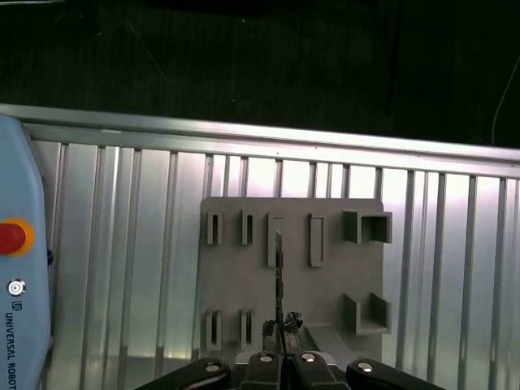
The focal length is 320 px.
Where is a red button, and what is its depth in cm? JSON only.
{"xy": [13, 237], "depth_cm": 29.2}
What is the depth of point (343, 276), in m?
0.362
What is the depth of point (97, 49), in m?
1.101
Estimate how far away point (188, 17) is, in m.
1.121
